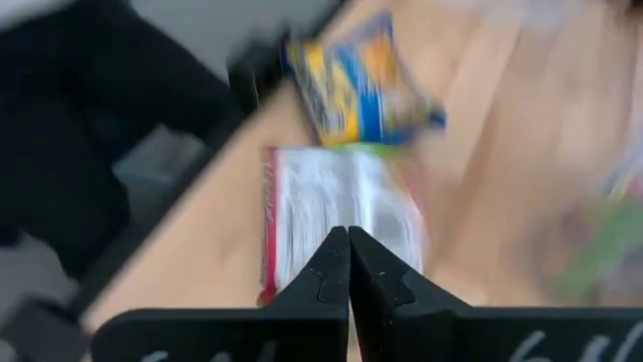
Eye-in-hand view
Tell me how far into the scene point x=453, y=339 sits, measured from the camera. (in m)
0.040 metres
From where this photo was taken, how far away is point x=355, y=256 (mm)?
84 millimetres
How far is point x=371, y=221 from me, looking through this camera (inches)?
8.7 inches
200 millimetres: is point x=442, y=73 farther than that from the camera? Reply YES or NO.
YES
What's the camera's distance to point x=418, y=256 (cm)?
21.5 centimetres
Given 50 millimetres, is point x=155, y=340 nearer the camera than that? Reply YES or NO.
YES
